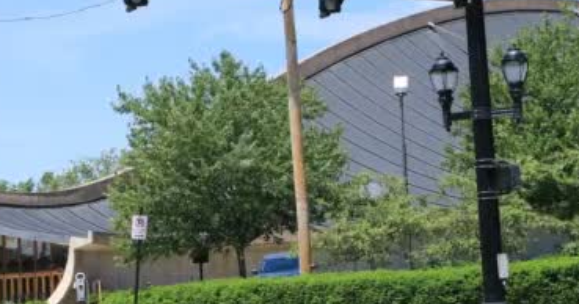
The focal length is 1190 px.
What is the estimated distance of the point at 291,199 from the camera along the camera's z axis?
3324 centimetres

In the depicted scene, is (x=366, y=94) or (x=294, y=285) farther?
(x=366, y=94)

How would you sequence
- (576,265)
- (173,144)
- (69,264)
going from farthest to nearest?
(69,264) → (173,144) → (576,265)

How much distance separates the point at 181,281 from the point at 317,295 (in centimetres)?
2086

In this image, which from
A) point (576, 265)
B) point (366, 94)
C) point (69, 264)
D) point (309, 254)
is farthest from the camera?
point (366, 94)

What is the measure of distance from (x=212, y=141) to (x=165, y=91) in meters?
3.39

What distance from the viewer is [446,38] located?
200 ft

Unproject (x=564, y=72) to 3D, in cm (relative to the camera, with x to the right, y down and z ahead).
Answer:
(722, -208, 3124)

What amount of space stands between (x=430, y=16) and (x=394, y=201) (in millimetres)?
35768

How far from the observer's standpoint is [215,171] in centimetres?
3162

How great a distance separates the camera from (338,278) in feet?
76.2

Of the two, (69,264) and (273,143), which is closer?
(273,143)

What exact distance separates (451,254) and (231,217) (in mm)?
7898

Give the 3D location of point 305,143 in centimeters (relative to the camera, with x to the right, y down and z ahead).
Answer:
(46, -25, 3487)

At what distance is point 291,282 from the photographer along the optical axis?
24181 millimetres

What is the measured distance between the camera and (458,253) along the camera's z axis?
86.8 feet

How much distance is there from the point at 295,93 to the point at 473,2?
21.5 feet

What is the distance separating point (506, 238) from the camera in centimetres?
2655

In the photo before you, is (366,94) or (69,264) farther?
(366,94)

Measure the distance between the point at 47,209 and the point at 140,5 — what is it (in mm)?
33810

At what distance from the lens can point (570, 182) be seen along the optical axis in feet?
90.5

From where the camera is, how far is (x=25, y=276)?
156ft

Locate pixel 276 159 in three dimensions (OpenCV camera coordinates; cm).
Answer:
(-35, 20, 3332)
